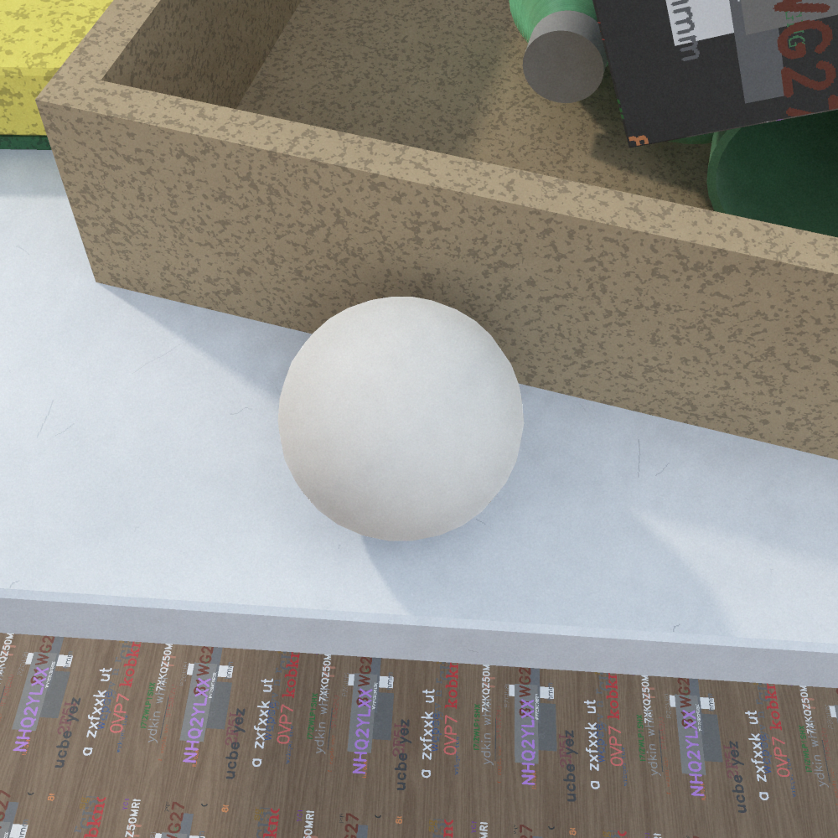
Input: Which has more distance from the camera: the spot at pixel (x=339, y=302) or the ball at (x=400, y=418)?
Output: The spot at pixel (x=339, y=302), I'd say.
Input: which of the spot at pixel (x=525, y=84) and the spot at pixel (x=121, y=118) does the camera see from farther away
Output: My answer is the spot at pixel (x=525, y=84).
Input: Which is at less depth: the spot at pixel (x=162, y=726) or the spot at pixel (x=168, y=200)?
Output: Should be the spot at pixel (x=168, y=200).
